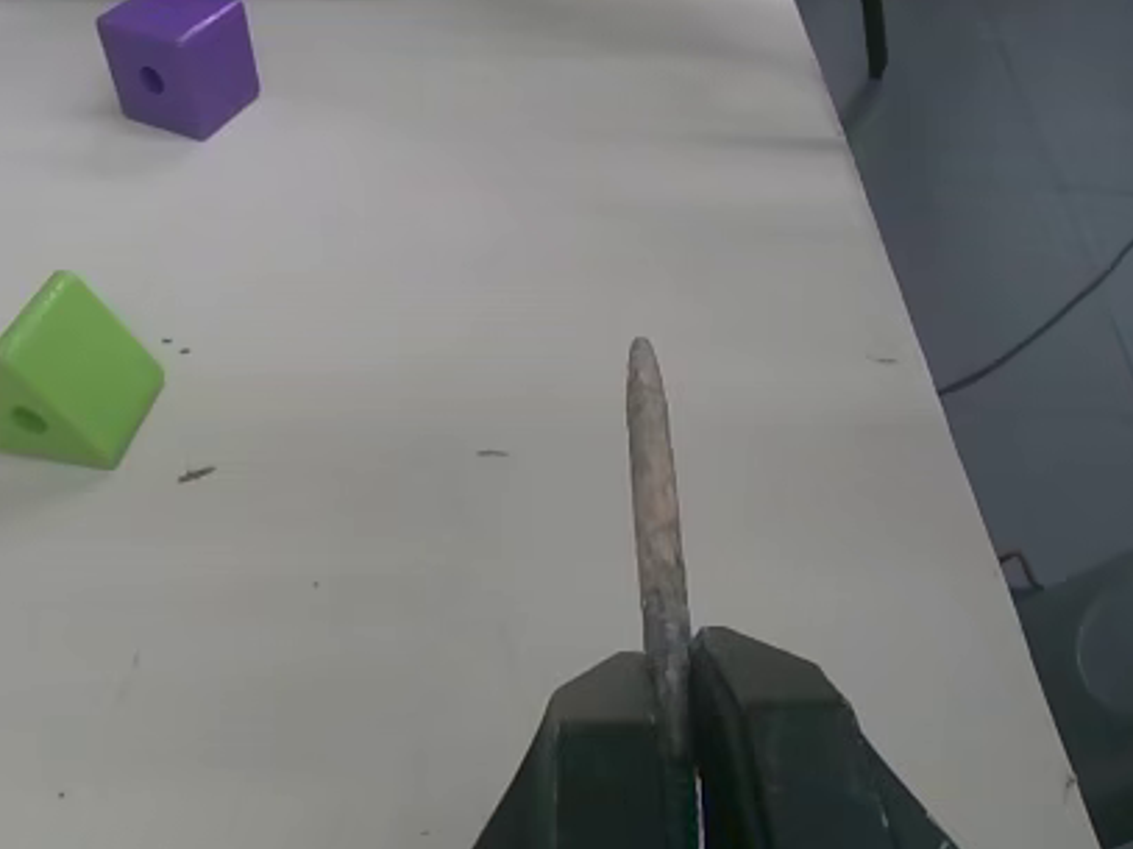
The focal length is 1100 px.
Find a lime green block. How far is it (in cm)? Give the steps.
Pixel: (70, 385)
Edges: (27, 455), (108, 312)
Apparent size = sqrt((108 - 27)**2 + (455 - 312)**2) = 164 px
Physical size ~ 3.5 cm
Distance = focal length * physical size / apparent size = 1100 * 3.5 / 164 = 23.5 cm
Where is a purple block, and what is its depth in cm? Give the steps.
Pixel: (176, 40)
Edges: (116, 79), (249, 39)
Apparent size = sqrt((249 - 116)**2 + (79 - 39)**2) = 139 px
Physical size ~ 3.8 cm
Distance = focal length * physical size / apparent size = 1100 * 3.8 / 139 = 30.1 cm
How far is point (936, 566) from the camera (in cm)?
21.9
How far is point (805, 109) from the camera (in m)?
0.33
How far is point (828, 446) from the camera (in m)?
0.24
